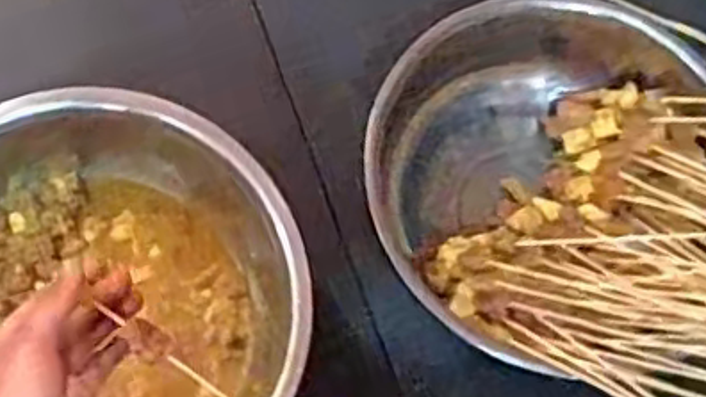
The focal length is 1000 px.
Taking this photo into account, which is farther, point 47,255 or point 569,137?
point 569,137

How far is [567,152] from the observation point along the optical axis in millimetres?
822

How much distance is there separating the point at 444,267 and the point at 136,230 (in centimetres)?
23.3

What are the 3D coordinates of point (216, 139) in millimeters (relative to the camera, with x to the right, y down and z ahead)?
(-94, -41, 683)

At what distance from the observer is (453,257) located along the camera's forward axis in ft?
2.450

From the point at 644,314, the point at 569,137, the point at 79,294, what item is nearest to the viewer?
the point at 79,294

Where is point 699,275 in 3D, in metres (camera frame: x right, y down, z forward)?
(0.239, 0.054, 0.740)

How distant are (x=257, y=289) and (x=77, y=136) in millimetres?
183

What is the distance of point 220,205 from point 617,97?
320 millimetres

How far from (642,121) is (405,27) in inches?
9.99

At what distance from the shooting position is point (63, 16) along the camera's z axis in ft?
3.262

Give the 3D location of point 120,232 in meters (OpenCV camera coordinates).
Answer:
(-0.178, 0.026, 0.753)

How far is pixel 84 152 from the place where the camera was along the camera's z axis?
29.71 inches

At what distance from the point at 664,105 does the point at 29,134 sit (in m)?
0.491

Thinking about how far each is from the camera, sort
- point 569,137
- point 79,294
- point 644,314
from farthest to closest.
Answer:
point 569,137, point 644,314, point 79,294

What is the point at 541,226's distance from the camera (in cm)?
78.6

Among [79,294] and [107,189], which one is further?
[107,189]

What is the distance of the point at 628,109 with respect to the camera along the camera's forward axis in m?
0.809

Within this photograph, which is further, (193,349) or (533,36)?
(533,36)

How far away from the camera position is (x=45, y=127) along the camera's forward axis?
2.471 ft

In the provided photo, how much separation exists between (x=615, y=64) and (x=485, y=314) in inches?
10.37

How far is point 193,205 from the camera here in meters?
0.759

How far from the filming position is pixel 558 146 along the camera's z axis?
2.734 feet
